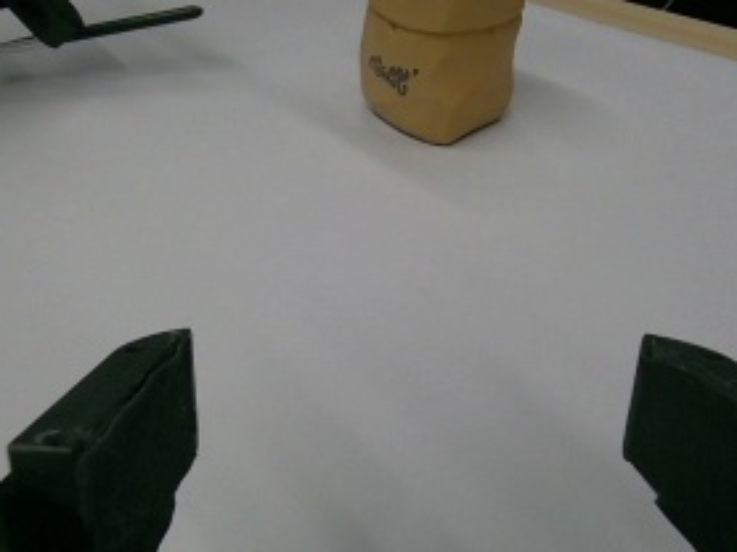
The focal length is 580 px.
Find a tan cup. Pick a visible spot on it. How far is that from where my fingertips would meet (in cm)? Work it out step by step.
Where the fingertips would meet: at (400, 352), depth ~ 11.2 cm
Tan cup: at (438, 43), depth ~ 26.6 cm
Ahead = object depth - fingertip depth = 26.6 - 11.2 = 15.4 cm
Right of the fingertips ~ 3.0 cm
Down from the fingertips ~ -13.3 cm
Total distance = sqrt(ahead**2 + right**2 + down**2) = sqrt(15.4**2 + 3.0**2 + (-13.3)**2) = 20.6 cm
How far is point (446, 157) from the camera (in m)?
0.298
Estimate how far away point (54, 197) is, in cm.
30.4
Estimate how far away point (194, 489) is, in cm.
18.4
